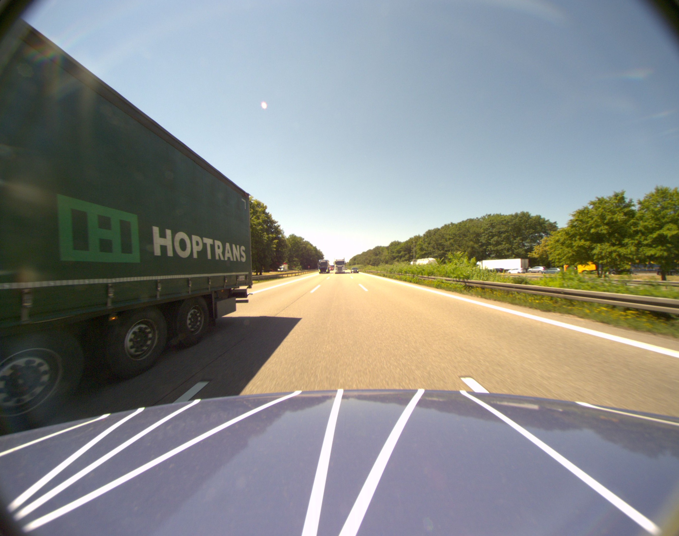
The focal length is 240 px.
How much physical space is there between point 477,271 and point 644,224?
27270 millimetres

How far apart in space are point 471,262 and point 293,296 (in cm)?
1129

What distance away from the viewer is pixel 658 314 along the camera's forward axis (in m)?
5.01

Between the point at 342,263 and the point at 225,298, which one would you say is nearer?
the point at 225,298

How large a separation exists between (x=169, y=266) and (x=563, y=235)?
42.9 m

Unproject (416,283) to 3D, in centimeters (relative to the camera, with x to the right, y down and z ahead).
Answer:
(650, 112, 2035)

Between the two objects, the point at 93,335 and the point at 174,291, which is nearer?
the point at 93,335

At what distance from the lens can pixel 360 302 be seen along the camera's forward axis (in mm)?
10862

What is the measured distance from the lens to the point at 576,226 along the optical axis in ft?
96.5

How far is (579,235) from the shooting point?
29.4 meters

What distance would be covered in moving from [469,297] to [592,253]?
103ft

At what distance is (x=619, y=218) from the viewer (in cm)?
2649

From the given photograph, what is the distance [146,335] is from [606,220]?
4116cm

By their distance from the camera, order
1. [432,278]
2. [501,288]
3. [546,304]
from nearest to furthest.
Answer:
[546,304] < [501,288] < [432,278]

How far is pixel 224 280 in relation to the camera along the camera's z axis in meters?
6.05

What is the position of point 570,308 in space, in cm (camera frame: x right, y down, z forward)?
(700, 115, 726)

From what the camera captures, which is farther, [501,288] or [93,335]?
[501,288]

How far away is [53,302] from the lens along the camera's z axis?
2414 millimetres

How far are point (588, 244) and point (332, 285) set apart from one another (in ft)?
103

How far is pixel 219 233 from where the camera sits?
5894 millimetres

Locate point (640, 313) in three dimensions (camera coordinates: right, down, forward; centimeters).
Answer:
(667, 96, 531)

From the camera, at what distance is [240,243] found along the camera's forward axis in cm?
708

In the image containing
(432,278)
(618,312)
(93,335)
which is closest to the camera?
(93,335)
